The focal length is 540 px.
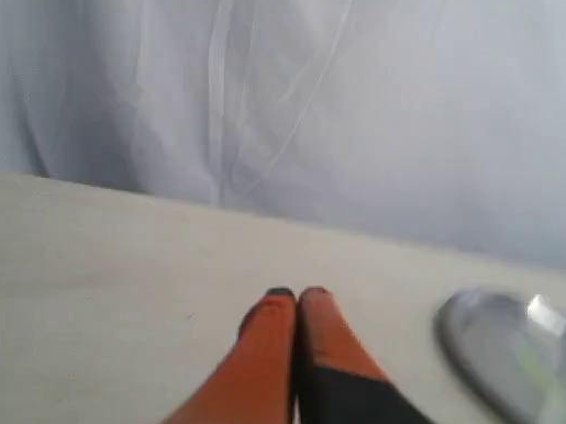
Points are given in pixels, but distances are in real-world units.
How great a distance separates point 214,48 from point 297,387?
0.70m

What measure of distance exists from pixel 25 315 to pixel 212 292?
6.55 inches

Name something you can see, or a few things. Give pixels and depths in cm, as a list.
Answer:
- plate (492, 355): 55.7 cm

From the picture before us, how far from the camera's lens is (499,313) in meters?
0.64

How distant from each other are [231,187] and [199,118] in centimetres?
12.1

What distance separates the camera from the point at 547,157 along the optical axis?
35.06 inches

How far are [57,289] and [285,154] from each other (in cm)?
42.8

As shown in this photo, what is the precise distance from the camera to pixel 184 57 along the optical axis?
0.74 meters

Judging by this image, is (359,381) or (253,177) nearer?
(359,381)

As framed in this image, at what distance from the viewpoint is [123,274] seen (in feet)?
1.75

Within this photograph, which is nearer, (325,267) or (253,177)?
(325,267)

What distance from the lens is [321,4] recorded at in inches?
28.73

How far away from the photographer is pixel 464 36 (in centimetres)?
77.6

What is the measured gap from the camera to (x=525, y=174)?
90.0 cm

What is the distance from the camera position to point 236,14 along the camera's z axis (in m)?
0.72

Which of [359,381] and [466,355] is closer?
[359,381]

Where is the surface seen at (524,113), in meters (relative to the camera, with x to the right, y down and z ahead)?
(0.383, -0.156, 0.848)

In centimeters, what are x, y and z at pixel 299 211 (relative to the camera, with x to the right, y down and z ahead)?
(2.7, -0.1, 87.8)
